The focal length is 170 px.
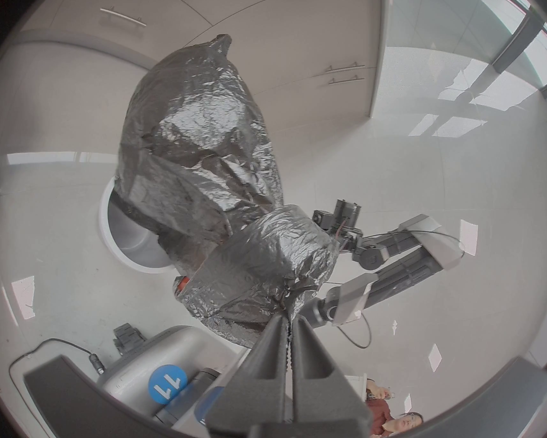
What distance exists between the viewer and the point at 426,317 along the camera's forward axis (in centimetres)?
70.2

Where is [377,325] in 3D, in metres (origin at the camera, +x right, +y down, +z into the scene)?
(0.699, 0.721, 0.859)

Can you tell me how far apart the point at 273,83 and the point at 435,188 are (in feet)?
3.247

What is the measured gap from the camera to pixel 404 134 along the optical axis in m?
0.709

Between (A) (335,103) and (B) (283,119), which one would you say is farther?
(B) (283,119)

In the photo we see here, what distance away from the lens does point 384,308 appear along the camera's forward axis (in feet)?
2.739

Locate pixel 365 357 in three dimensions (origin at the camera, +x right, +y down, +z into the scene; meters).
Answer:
(0.696, 1.068, 0.902)

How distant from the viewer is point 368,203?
84.3 centimetres

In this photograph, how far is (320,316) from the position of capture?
14.62 inches

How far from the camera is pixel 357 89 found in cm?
58.7

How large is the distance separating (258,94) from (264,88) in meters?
0.054

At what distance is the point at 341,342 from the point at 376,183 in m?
1.152

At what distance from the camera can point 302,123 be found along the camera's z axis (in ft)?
3.139

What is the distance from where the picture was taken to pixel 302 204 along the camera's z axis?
1.005 m

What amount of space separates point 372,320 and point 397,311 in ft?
0.599

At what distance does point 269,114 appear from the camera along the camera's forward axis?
0.866 meters

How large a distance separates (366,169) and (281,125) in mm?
591

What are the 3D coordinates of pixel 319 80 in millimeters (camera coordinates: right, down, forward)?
(182, -593, 569)

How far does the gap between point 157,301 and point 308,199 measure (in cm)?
90.6

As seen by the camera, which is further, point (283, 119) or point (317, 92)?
point (283, 119)
